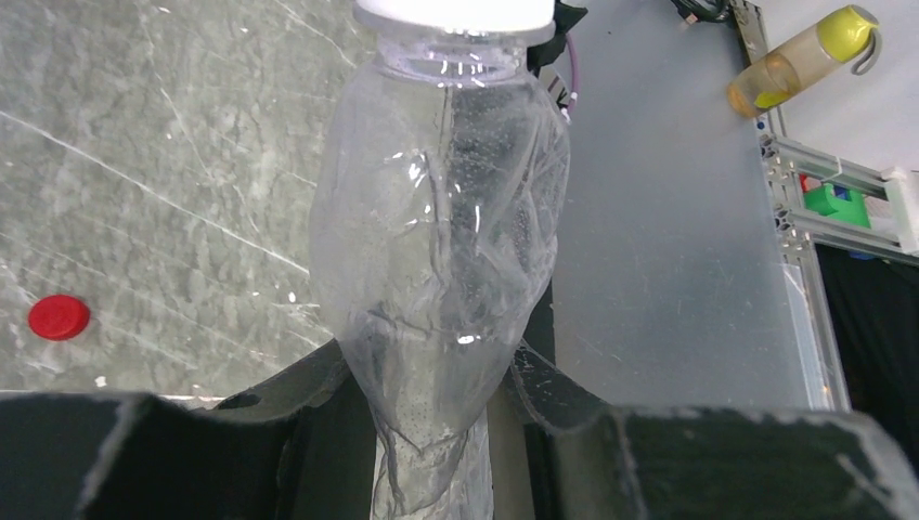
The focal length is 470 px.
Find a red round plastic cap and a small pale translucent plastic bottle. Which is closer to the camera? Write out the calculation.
Red round plastic cap: at (59, 314), depth ≈ 32.2 cm
Small pale translucent plastic bottle: at (843, 37), depth ≈ 60.1 cm
Depths: 32.2 < 60.1
Closer to the camera: red round plastic cap
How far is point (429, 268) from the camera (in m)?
0.071
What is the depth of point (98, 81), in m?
0.384
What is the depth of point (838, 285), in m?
0.723
